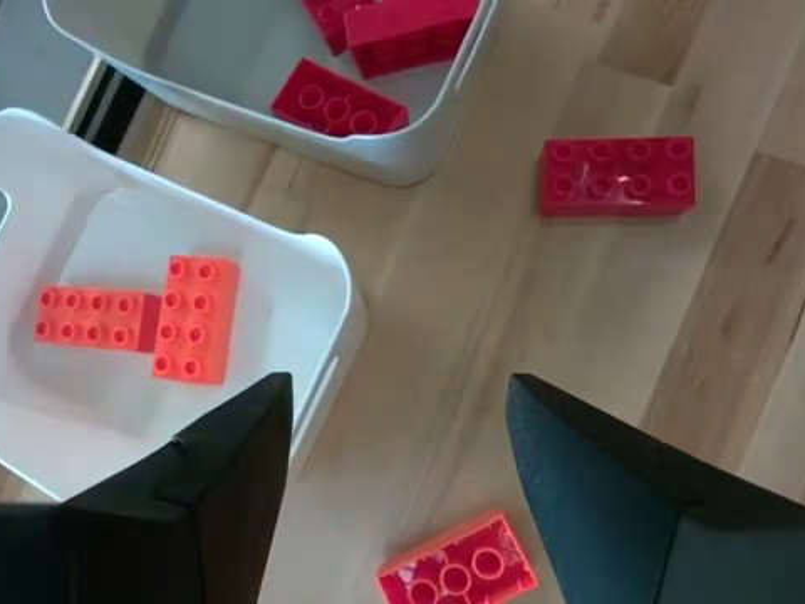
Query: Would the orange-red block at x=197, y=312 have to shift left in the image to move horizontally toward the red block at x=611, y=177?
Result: no
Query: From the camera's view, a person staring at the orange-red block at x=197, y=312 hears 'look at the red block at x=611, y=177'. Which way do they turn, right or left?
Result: right
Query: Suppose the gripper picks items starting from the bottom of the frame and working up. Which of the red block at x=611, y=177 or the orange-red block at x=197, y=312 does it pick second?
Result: the red block
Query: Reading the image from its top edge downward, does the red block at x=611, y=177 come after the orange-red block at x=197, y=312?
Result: no
